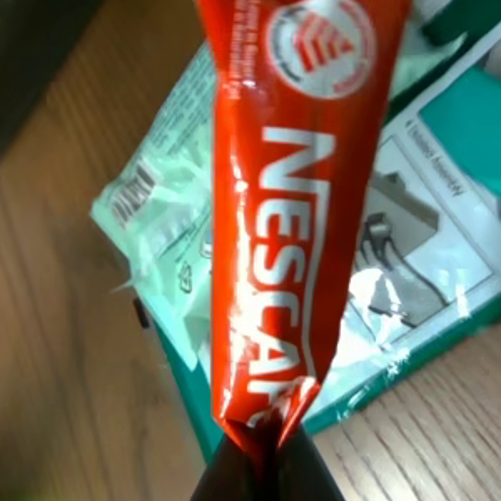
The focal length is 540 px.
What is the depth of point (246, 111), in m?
0.067
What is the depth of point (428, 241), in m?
0.150
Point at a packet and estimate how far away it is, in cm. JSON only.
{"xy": [303, 30], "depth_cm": 6.5}
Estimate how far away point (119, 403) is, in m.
0.239
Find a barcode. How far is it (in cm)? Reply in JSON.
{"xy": [132, 194], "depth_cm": 19.8}
